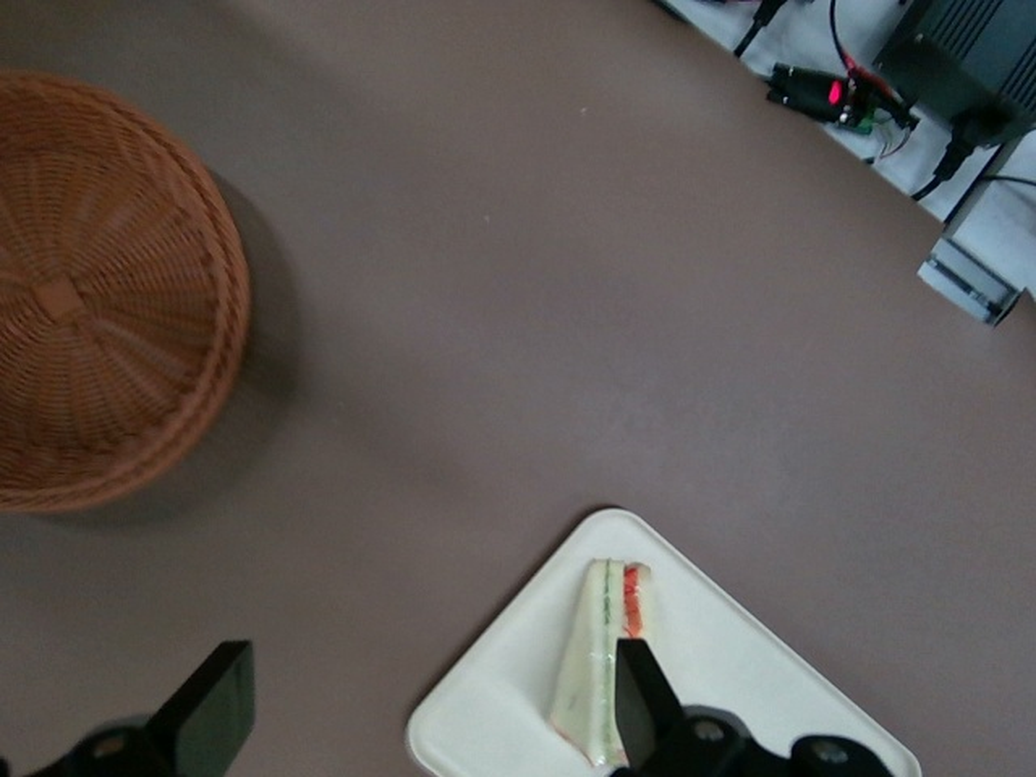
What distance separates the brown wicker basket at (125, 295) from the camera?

About 451 millimetres from the camera.

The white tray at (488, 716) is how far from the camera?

501 millimetres, roughly.

